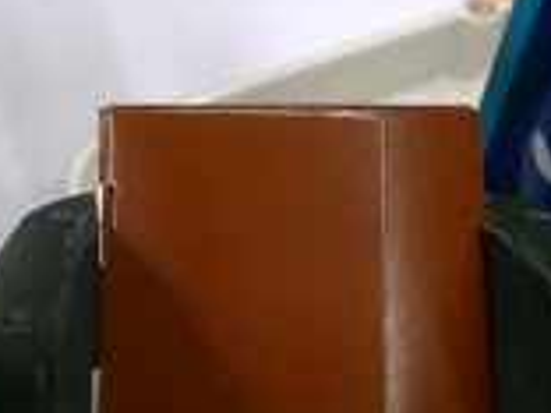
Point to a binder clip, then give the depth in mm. No binder clip in view, so I can't say.
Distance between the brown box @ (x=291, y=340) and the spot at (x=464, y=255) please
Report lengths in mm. 24 mm
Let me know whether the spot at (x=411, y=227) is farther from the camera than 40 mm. yep
